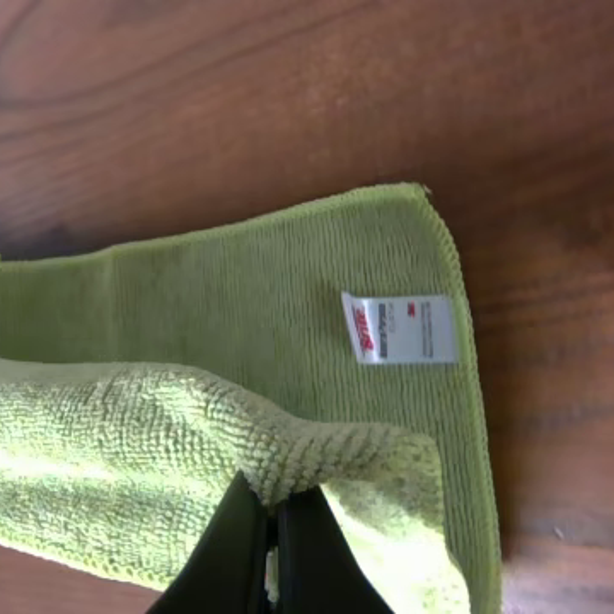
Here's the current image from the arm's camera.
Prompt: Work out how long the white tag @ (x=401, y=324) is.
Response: My estimate is 3.3 cm.

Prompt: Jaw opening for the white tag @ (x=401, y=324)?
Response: Around 2.1 cm across.

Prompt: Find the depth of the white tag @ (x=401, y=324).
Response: Looks like 17.4 cm.

